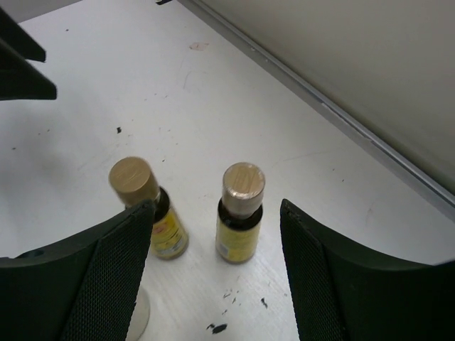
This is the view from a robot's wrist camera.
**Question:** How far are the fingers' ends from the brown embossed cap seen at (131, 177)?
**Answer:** 2.7 in.

